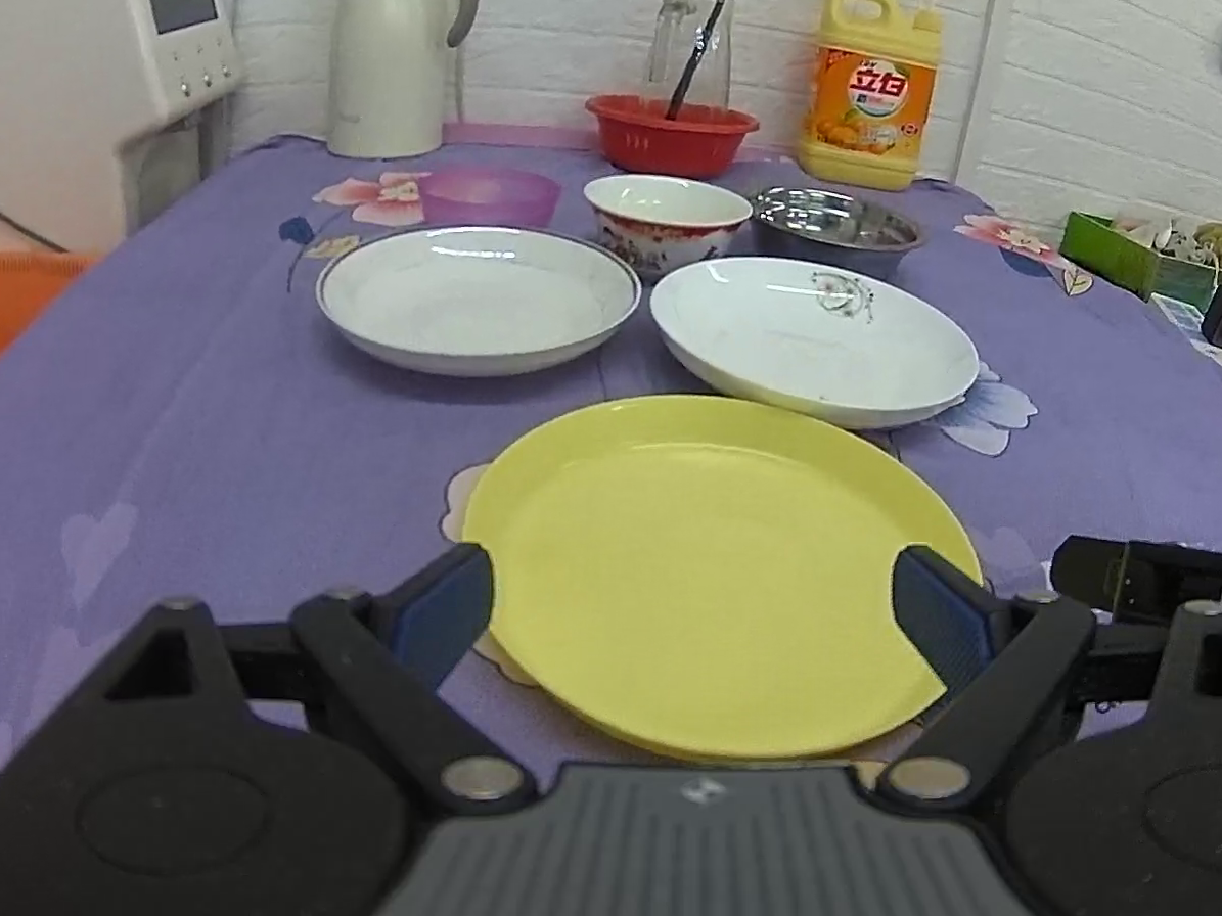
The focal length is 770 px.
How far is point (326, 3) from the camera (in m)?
0.733
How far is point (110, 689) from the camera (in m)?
0.061
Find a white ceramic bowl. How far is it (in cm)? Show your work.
Pixel: (661, 224)
Edge pixels: (597, 222), (736, 230)
Apparent size = √((736 − 597)² + (230 − 222)²) = 139 px
Physical size ≈ 8.7 cm
Depth = focal length × physical size / apparent size = 770 × 8.7 / 139 = 48.2 cm
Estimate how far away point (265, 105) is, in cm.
76.9
